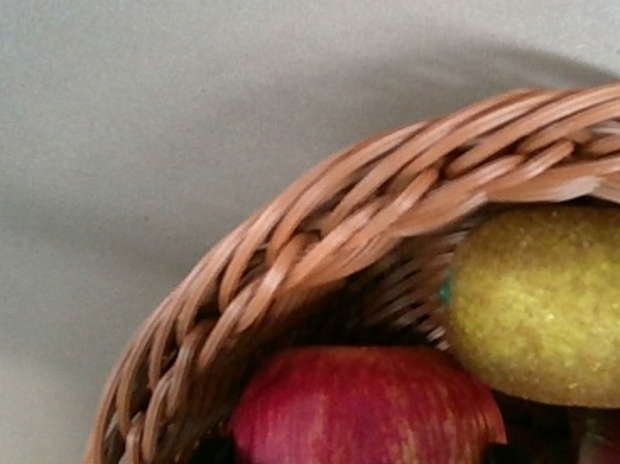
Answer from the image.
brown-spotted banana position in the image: Not in frame.
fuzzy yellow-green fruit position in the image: (593, 304)
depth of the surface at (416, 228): 132 mm.
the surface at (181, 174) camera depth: 194 mm.
